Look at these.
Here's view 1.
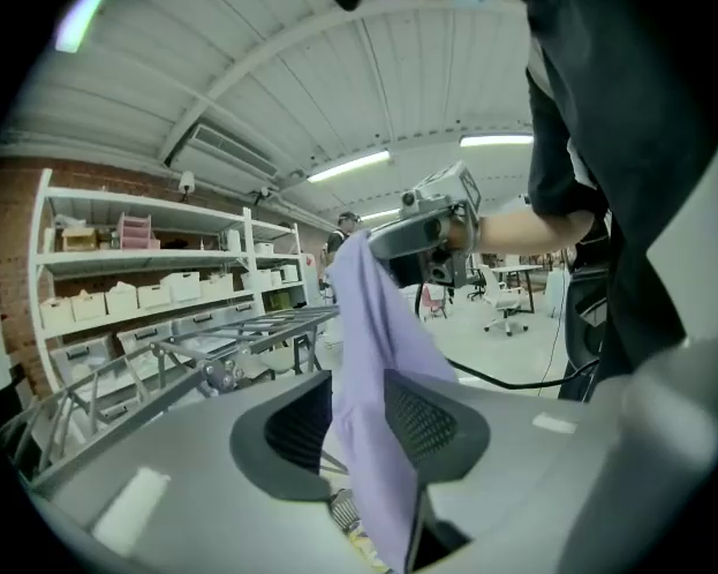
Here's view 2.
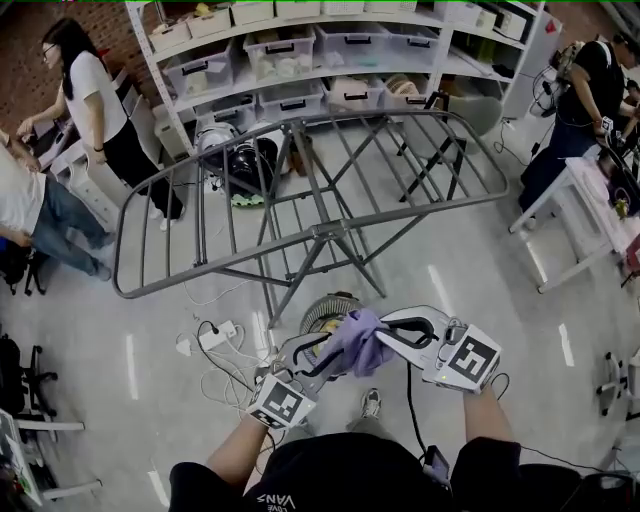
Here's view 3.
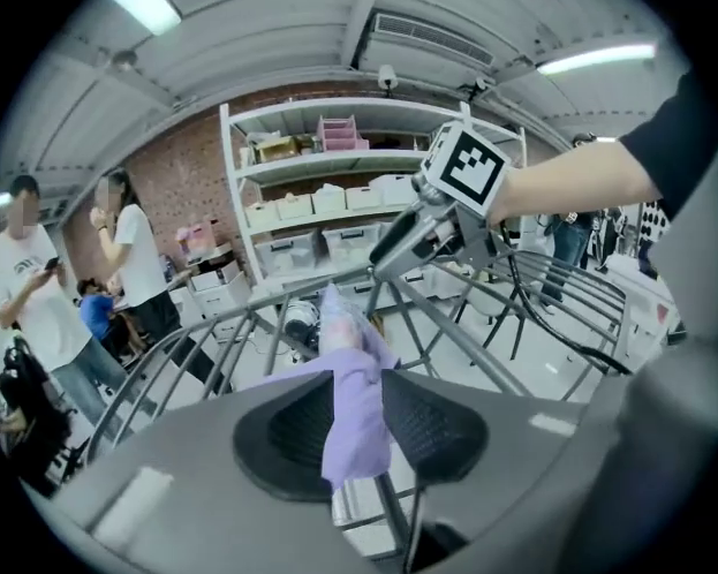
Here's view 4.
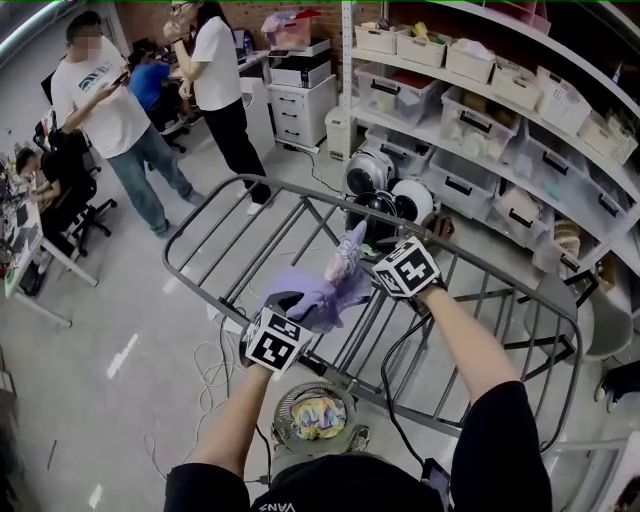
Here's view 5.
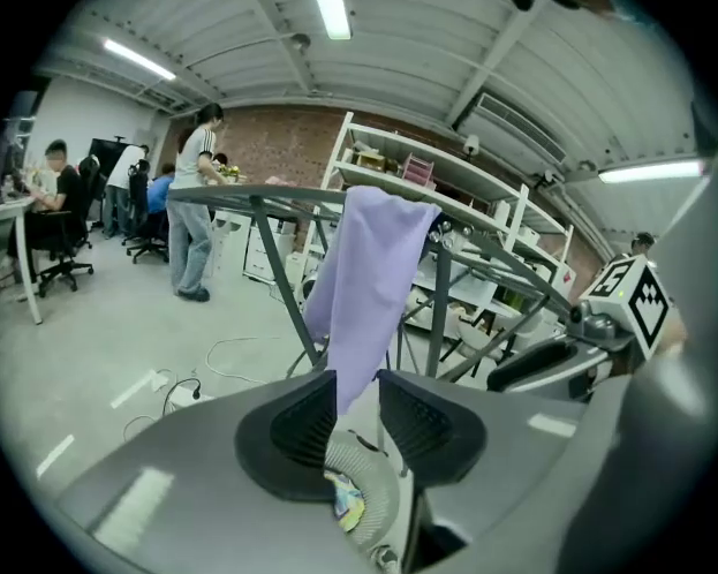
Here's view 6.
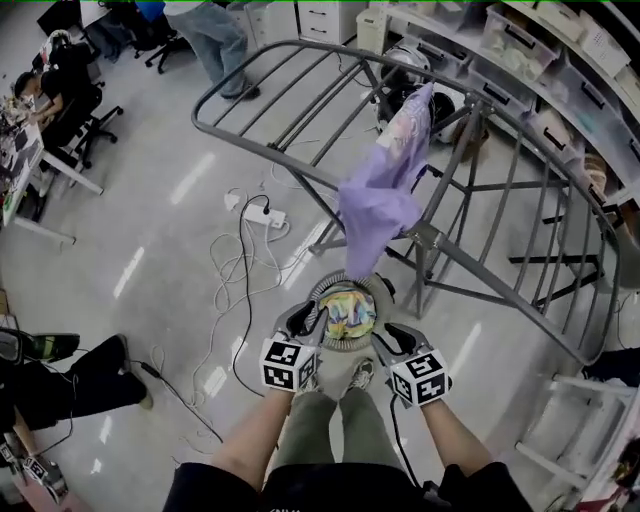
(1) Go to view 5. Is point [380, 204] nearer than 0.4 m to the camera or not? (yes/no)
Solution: Yes
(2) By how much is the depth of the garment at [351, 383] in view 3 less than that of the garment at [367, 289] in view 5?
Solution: 0.09 m
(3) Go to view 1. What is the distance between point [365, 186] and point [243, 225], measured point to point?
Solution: 2.73 m
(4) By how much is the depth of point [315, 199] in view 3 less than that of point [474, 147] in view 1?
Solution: 1.02 m
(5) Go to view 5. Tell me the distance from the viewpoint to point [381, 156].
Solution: 1.31 m
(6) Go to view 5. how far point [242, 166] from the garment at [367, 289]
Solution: 3.13 m
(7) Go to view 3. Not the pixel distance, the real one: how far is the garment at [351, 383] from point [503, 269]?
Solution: 1.44 m
